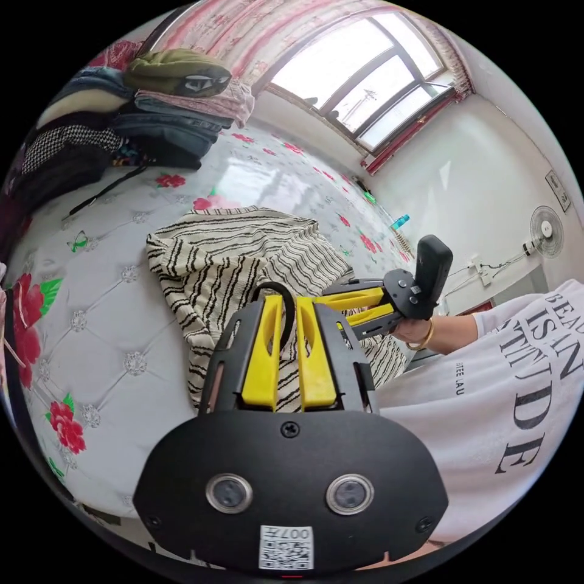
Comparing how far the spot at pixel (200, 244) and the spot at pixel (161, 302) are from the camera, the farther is the spot at pixel (200, 244).
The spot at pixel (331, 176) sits 127.5 cm from the camera.
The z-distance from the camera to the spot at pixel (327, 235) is 65.3 cm.
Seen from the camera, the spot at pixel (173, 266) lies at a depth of 23.7 cm.
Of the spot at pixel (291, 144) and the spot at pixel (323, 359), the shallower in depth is the spot at pixel (323, 359).
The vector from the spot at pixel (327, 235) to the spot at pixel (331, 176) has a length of 104.3 cm.
